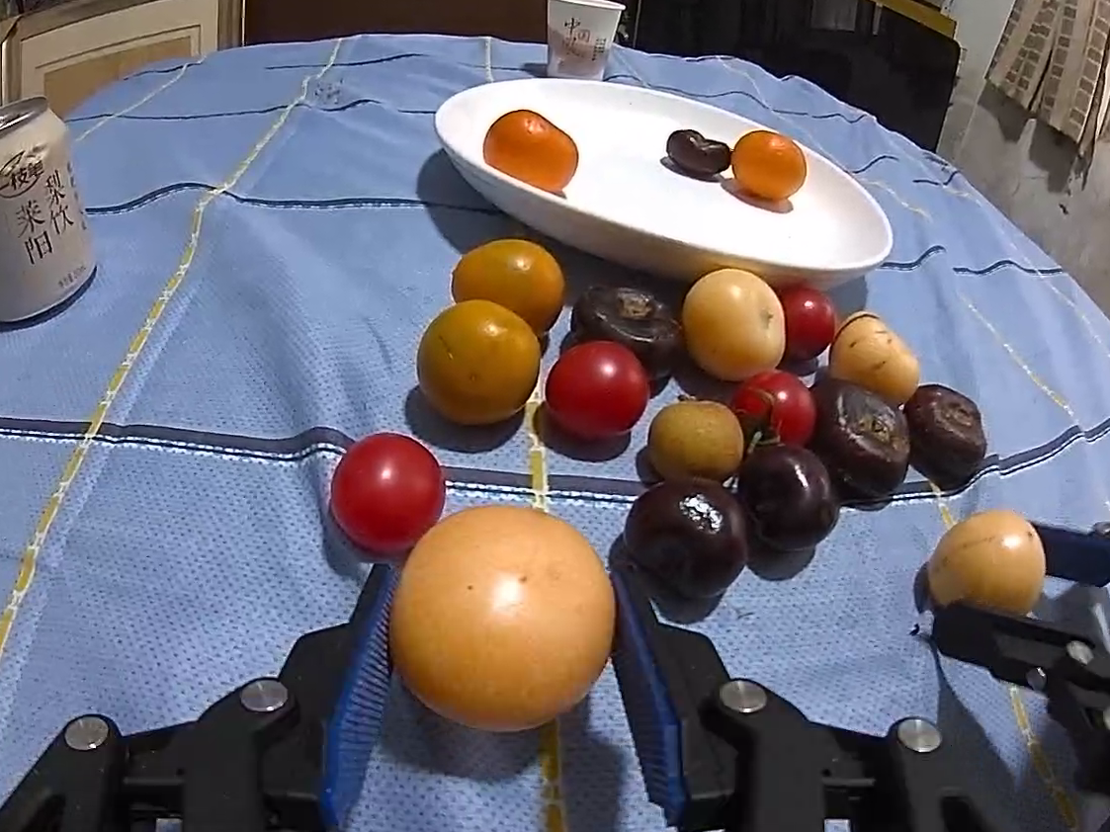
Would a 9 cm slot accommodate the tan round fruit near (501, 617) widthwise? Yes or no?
yes
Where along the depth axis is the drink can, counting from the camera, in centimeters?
16.4
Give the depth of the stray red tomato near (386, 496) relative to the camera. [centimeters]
14.2
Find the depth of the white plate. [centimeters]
20.7
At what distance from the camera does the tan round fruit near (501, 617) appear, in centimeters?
9.4
